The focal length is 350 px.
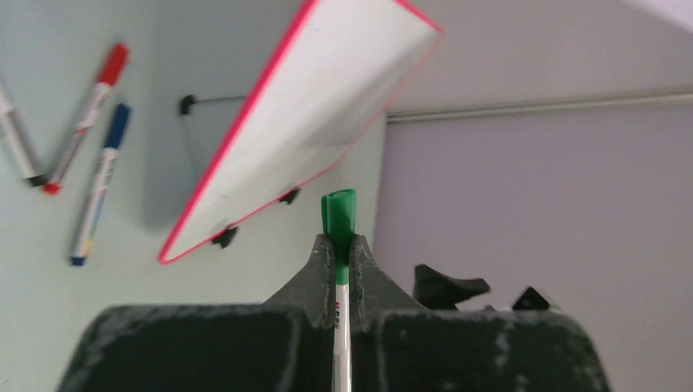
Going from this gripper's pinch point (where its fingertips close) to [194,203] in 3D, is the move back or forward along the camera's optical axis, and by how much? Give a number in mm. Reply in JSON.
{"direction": "forward", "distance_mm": 126}

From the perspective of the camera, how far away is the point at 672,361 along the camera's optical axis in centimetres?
69.4

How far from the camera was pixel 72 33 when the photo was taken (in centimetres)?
27.7

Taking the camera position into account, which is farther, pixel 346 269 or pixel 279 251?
pixel 279 251

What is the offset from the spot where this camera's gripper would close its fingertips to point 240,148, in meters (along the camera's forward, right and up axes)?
(0.116, -0.080, 0.055)

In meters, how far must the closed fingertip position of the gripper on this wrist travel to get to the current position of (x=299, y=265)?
0.476

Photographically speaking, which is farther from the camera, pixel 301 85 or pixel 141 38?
pixel 141 38

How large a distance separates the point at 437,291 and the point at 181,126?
35.0 centimetres

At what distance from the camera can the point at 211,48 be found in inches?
16.27

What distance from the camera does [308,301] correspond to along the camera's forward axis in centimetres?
7.9

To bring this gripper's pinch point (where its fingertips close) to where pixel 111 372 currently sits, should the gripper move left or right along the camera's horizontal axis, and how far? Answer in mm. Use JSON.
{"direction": "left", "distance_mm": 19}

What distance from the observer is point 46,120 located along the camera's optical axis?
262mm

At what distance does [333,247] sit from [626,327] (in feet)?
2.918

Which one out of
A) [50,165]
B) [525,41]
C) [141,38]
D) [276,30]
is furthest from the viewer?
[525,41]

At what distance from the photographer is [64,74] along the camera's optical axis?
0.893 ft

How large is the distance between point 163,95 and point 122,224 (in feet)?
0.440

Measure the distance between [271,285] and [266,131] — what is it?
31.7cm

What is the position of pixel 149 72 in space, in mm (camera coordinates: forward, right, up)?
(339, -194, 121)

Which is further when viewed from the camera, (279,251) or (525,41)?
(525,41)

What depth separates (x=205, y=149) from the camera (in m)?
0.407

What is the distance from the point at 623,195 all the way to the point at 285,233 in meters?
0.788

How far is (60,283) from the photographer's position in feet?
0.890

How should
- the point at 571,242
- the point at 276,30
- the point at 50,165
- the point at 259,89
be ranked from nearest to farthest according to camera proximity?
the point at 259,89 → the point at 50,165 → the point at 276,30 → the point at 571,242

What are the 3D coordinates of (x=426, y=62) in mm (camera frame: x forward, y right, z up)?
(845, 188, 323)

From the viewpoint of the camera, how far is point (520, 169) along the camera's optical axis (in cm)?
92.1

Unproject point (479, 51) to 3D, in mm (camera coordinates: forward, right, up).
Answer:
(790, 294, 329)

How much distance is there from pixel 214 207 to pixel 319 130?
151 millimetres
